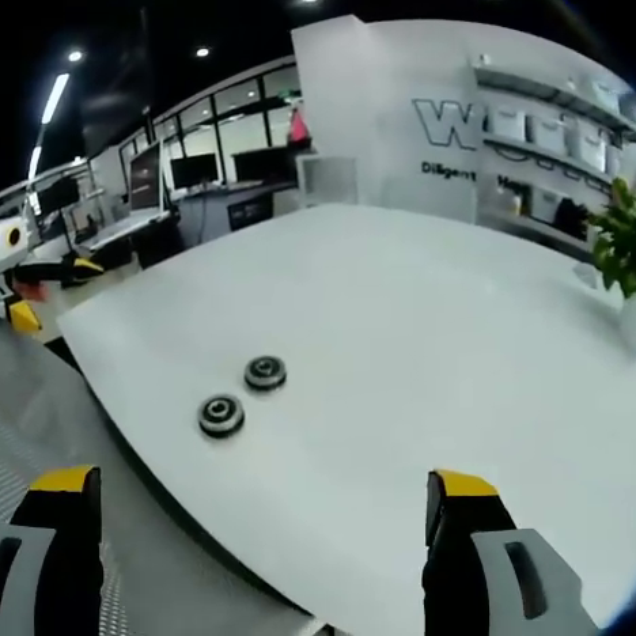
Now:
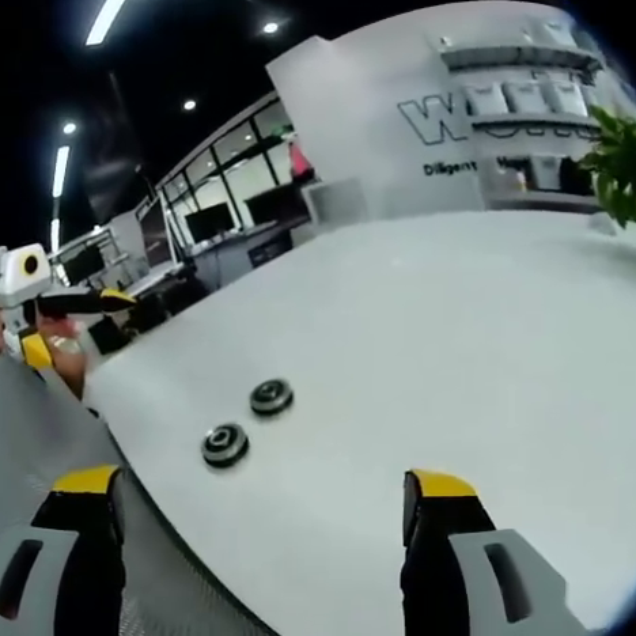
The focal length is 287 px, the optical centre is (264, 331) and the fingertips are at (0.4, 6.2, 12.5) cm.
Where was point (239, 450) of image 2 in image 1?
[236, 423]
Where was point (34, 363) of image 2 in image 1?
[21, 328]
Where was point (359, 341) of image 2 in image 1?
[350, 331]
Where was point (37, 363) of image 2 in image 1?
[23, 328]
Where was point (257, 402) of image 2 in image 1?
[252, 376]
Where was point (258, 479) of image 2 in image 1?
[255, 453]
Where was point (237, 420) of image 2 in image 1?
[231, 391]
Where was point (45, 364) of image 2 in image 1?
[32, 329]
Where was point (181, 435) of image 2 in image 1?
[169, 398]
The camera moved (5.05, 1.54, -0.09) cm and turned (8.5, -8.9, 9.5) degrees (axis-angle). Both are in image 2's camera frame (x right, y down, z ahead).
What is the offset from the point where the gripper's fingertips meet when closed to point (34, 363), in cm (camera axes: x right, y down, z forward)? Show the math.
In image 1: (21, 328)
Lens distortion: too large to triangulate
Estimated depth: about 21.7 cm
Right of the camera: about -22.8 cm
Down from the camera: about 3.2 cm
From the fingertips = (right, down, depth) - fingertips = (-22.8, 3.2, 21.7) - (0.4, 6.2, 12.5) = (-23.2, -3.0, 9.2) cm
If I closed now, would that point be between the fingertips? no
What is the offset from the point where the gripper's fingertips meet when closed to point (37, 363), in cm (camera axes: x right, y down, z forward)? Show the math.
In image 1: (23, 328)
Lens distortion: too large to triangulate
Estimated depth: about 21.7 cm
Right of the camera: about -22.4 cm
Down from the camera: about 3.1 cm
From the fingertips = (right, down, depth) - fingertips = (-22.4, 3.1, 21.7) - (0.4, 6.2, 12.5) = (-22.8, -3.1, 9.2) cm
If I closed now, would that point be between the fingertips? no
